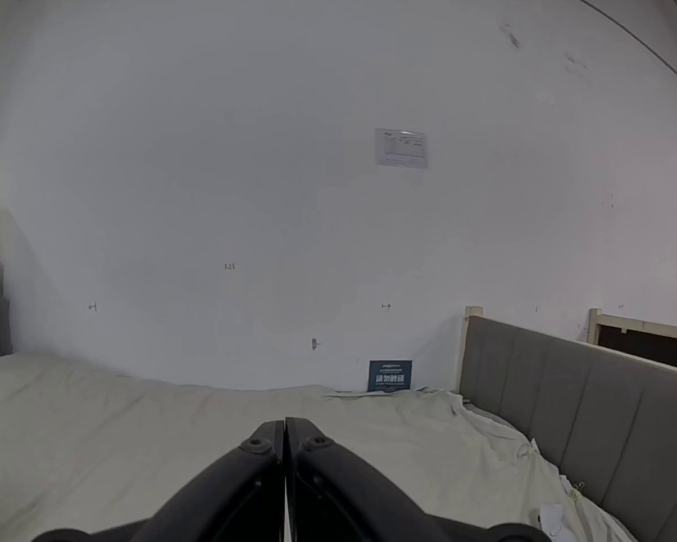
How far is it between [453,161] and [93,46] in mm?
1947

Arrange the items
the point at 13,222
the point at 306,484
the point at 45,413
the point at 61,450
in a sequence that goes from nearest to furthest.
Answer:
the point at 306,484
the point at 61,450
the point at 45,413
the point at 13,222

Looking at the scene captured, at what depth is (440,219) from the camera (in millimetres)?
1268

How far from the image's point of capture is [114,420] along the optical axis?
67.0 centimetres

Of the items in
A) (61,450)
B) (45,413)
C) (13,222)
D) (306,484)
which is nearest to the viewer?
(306,484)

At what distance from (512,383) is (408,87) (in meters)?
1.22

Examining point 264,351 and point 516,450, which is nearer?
point 516,450

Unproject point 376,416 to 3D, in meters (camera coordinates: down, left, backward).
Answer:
(0.452, -0.130, -0.936)

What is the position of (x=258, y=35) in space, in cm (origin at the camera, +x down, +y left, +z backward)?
(-109.7, 32.7, -119.2)

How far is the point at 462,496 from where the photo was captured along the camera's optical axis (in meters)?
0.51

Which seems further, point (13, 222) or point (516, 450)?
point (13, 222)

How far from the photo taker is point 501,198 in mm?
1301

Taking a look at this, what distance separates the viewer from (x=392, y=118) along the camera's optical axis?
1251mm

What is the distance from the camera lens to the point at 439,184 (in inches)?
49.97

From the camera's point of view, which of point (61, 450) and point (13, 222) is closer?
point (61, 450)

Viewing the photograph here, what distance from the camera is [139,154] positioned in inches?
44.75

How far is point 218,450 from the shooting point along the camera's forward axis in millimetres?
654

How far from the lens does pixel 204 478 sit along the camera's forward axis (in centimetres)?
6.2

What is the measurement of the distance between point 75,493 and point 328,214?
1.17 meters

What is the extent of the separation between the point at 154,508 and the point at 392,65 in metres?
1.71

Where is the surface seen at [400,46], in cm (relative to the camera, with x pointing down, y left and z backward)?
(-104.4, -32.6, -126.1)

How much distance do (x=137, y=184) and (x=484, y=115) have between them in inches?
62.05

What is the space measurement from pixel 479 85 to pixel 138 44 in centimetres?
169.5
